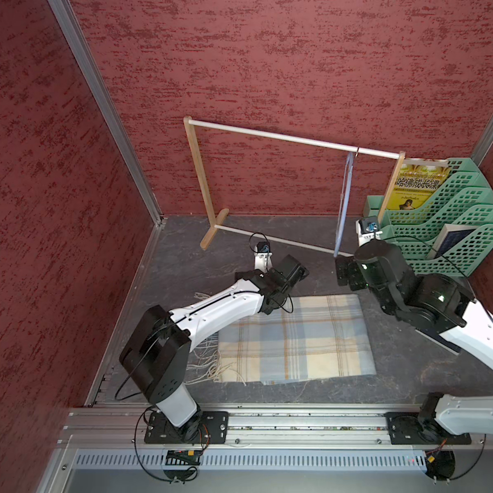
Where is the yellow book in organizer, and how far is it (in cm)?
(407, 194), 111.3 cm
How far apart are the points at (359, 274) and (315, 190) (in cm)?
63.3
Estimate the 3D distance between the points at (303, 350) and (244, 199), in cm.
64.0
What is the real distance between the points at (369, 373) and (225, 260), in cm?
61.0
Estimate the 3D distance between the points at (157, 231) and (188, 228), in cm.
14.7
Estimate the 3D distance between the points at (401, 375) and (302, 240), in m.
0.57
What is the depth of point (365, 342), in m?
0.89
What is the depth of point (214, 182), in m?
1.14
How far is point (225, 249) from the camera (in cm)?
112.7
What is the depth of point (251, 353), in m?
0.86
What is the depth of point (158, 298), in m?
0.99
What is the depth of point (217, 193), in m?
1.18
